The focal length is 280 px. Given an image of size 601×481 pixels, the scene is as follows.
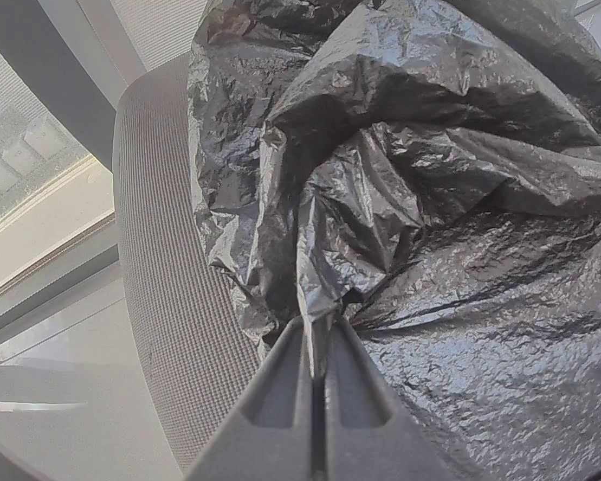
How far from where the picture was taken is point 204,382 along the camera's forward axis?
0.361ft

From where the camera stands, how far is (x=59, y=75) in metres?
0.200

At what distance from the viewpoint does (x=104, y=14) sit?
6.24 inches

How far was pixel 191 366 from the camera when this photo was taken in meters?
0.112

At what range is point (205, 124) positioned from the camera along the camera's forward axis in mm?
118
